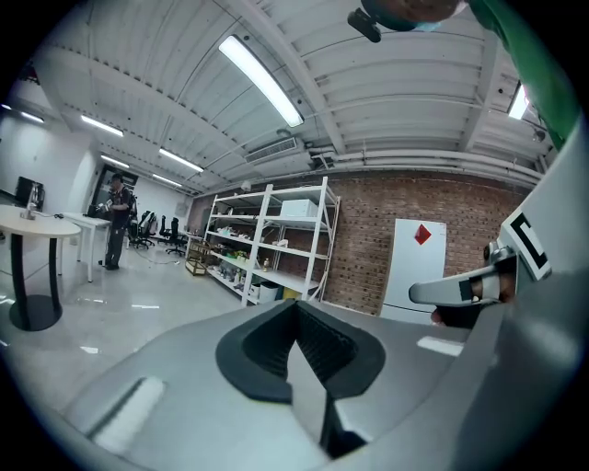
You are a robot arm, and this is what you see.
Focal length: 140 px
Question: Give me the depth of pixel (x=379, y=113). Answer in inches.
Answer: 50.7 in

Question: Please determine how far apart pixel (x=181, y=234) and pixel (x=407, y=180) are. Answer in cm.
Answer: 611.9 cm

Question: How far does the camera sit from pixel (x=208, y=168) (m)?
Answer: 3.651 m

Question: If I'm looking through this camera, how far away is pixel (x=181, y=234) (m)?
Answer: 4.039 m

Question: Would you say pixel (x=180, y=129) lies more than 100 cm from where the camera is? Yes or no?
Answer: Yes

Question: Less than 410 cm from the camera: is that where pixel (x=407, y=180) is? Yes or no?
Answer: Yes

